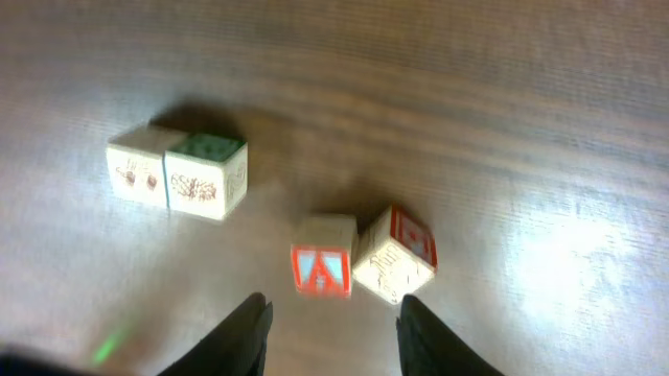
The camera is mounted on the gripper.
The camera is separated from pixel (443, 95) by 14.8 centimetres.
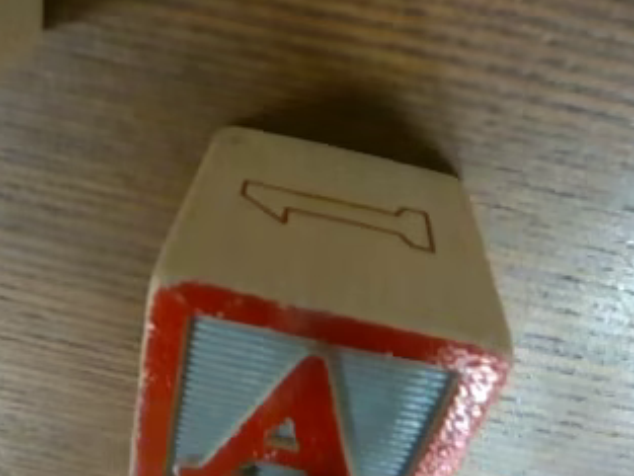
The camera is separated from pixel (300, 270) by 5.6 centimetres.
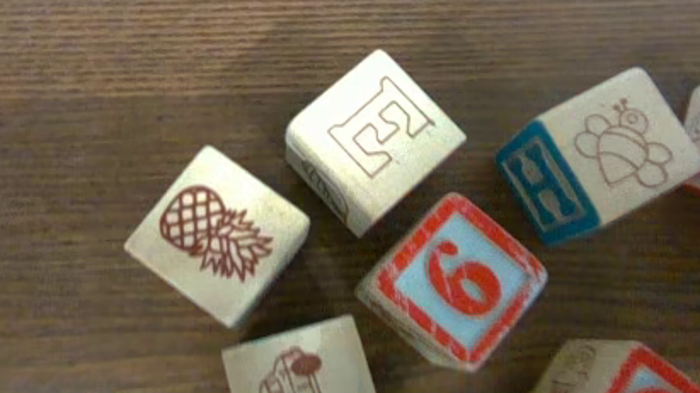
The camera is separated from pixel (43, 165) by 15.1 centimetres.
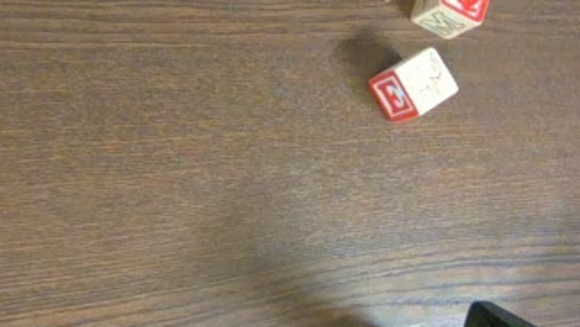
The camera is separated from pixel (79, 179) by 29.2 centimetres.
